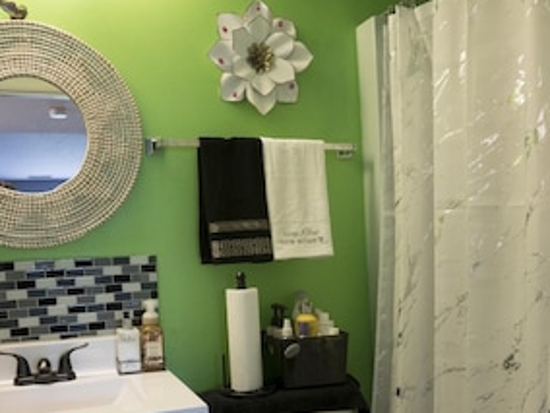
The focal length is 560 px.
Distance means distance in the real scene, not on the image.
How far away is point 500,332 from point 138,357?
1.09 metres

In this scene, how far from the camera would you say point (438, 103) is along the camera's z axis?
171cm

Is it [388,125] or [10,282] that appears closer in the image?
[10,282]

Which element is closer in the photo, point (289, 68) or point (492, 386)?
point (492, 386)

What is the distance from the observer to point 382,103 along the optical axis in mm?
2053

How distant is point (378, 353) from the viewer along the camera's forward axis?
198 cm

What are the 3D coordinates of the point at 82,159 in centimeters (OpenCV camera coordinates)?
(-59, -13, 178)

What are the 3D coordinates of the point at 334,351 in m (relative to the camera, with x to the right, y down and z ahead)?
(0.20, 0.48, 1.79)

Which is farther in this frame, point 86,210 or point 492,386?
point 86,210

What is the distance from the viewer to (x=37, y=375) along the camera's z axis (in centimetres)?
165

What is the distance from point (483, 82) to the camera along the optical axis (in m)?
1.55

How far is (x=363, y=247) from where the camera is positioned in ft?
7.01

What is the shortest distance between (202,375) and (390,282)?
736mm

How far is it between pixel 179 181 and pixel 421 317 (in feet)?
3.01

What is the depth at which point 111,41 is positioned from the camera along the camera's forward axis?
187 cm

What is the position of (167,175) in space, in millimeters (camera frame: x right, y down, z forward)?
(-349, -93, 1890)

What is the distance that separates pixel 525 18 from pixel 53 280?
1.51 meters

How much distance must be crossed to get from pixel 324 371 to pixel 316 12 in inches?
50.5

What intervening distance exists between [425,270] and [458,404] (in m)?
0.44

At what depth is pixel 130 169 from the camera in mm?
1818

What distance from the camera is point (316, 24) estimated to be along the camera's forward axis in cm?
214
